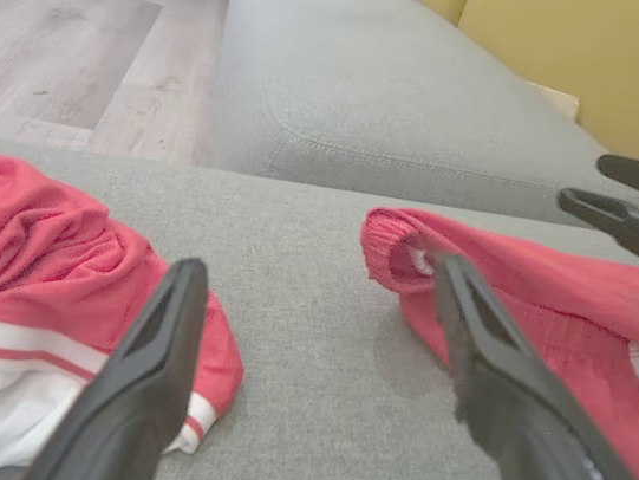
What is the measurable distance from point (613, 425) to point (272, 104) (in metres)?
0.529

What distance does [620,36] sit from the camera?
95.2 centimetres

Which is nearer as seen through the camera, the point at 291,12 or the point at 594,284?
the point at 594,284

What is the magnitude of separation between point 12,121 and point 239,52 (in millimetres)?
540

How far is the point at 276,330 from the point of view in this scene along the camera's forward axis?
28.1 centimetres

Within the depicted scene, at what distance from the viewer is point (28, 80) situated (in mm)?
1334

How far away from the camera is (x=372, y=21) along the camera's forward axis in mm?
1051

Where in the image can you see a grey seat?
(365,80)

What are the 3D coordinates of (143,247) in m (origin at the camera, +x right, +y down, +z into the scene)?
(-0.076, 0.003, 0.251)

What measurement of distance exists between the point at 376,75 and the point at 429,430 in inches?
24.09

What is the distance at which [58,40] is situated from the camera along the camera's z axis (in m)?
1.612

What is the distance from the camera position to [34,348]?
0.689ft

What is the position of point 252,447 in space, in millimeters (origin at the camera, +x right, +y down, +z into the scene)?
(-26, 80, 226)

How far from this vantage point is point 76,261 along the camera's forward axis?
0.223 meters

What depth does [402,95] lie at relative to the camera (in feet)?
2.428

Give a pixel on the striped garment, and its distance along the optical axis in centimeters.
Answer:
(588,305), 27.1 centimeters

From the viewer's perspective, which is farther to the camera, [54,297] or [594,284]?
[594,284]

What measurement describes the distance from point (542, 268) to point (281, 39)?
2.308ft

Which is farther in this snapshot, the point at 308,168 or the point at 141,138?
the point at 141,138
